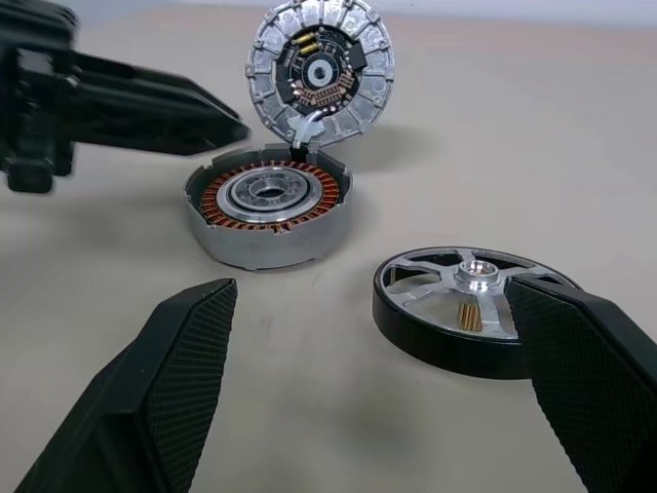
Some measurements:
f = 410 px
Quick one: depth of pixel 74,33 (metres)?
0.145 m or so.
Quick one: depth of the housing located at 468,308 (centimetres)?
It's about 16.0 cm away.
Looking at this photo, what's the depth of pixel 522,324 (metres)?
0.095 m.
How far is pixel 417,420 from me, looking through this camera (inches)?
5.7 in or so.
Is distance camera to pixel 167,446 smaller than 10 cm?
Yes.
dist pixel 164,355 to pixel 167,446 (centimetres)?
1.4 cm or so.
